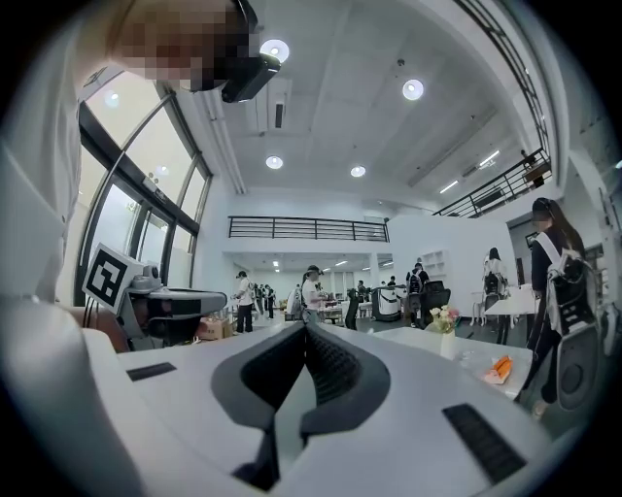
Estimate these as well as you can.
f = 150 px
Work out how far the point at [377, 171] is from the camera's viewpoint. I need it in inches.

About 221.4 inches.

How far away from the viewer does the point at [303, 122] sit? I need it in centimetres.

About 362.6 centimetres.

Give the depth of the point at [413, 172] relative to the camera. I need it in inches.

About 211.7 inches.

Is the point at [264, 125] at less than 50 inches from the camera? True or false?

False.

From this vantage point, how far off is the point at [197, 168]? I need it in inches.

About 124.7 inches.

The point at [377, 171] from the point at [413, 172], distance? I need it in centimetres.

About 179.4 centimetres.

